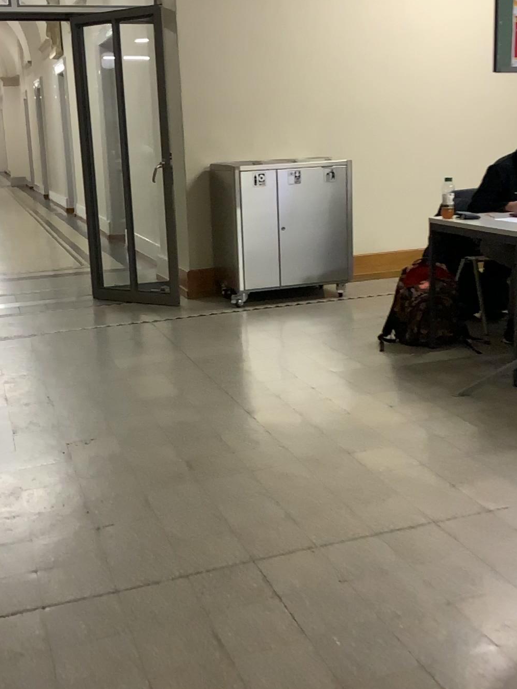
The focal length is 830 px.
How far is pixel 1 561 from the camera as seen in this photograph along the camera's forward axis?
2485 mm

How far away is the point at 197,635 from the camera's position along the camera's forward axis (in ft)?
6.90

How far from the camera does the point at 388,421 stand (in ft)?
11.5

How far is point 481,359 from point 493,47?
162cm

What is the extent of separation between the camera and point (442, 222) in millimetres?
4595

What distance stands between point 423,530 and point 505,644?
0.58 meters

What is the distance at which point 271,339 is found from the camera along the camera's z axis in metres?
4.91

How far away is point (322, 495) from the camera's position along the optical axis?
9.35 ft

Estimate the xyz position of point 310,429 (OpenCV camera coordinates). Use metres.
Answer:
(0.21, 0.35, 3.46)

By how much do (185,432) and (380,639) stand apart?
61.6 inches

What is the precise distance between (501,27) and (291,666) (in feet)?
8.79

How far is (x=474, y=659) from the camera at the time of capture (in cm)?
197

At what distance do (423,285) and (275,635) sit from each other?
2874mm

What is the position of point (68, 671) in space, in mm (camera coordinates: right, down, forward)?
(-445, 761, 1983)

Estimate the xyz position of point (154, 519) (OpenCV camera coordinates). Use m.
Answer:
(-0.34, 0.56, 2.72)

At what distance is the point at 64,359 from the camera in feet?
15.1

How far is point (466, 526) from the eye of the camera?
2.59m

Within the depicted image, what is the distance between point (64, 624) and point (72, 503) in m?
0.72
